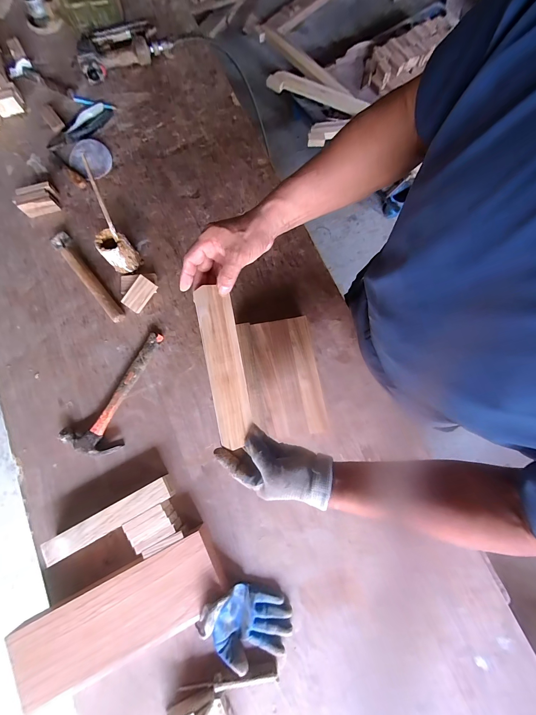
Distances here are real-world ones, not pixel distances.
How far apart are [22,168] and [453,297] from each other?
103.2 cm

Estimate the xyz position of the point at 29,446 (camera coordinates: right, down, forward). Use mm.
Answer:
(-508, 190, 598)

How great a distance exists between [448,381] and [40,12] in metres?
1.36

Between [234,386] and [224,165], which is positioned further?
[224,165]

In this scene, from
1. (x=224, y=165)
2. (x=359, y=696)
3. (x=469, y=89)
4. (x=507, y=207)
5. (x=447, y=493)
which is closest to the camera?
(x=507, y=207)

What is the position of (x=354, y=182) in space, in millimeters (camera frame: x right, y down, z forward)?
(120, -244, 392)

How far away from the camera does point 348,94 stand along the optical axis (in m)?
1.58

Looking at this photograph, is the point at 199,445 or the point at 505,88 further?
the point at 199,445

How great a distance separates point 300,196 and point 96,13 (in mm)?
1009

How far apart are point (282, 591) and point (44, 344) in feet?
2.42

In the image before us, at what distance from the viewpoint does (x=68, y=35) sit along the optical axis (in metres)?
0.80

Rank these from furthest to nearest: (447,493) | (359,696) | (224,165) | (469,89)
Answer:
(224,165)
(359,696)
(447,493)
(469,89)

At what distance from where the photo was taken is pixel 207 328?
1.402 feet

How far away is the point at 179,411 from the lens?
632 mm

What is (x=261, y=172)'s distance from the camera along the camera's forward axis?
744mm

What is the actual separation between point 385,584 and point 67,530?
632 millimetres

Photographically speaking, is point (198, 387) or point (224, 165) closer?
point (198, 387)

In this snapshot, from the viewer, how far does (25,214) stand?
0.69m

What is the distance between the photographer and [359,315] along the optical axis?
0.50 meters

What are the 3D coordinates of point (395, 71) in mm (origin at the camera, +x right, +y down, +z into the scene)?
(706, -1583, 1557)

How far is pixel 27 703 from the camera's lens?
47.5 cm

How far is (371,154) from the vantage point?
0.37m

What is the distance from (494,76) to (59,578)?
91.5 centimetres
